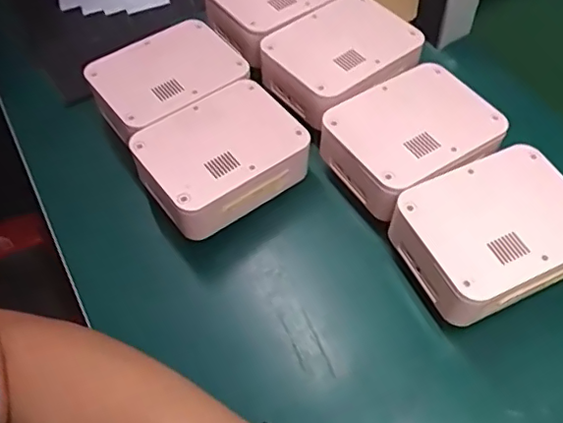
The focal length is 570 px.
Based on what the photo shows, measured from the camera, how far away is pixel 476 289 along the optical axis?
37.3cm

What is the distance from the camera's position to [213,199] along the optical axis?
1.423ft

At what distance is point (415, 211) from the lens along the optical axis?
0.41 m

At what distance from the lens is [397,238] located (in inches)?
17.01

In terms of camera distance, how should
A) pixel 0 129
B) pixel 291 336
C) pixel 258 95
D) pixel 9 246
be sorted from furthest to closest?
pixel 9 246 > pixel 0 129 > pixel 258 95 > pixel 291 336

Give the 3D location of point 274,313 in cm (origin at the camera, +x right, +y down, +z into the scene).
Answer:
(-0.5, 7.9, 44.1)

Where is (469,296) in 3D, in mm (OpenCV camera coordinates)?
(123, 56, 373)

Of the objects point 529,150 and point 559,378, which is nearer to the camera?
point 529,150

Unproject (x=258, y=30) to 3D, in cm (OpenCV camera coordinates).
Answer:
(-2.1, -16.8, 53.0)

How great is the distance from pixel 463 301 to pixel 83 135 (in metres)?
0.42

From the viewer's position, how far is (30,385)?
14.00 inches

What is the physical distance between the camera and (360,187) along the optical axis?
17.82 inches

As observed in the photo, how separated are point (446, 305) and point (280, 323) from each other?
0.12 meters

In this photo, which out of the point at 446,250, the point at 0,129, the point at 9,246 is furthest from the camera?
the point at 9,246

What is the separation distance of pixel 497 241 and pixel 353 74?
190 mm

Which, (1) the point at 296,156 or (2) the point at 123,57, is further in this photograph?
(2) the point at 123,57

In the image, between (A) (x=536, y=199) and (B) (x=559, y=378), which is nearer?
(A) (x=536, y=199)

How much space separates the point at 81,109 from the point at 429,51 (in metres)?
0.35

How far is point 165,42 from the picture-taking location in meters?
0.54

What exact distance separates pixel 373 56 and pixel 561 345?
310mm

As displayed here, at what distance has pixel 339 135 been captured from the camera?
0.45 meters

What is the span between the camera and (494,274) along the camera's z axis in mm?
377

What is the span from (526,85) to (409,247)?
0.955 feet
